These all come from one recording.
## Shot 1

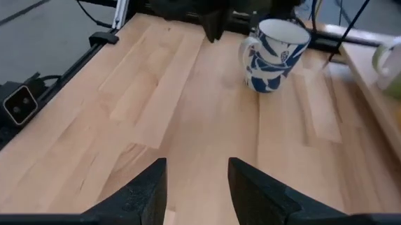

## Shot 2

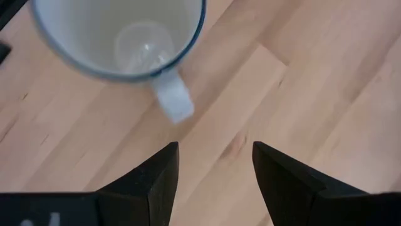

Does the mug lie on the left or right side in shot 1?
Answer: right
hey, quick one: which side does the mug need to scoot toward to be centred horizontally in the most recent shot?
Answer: right
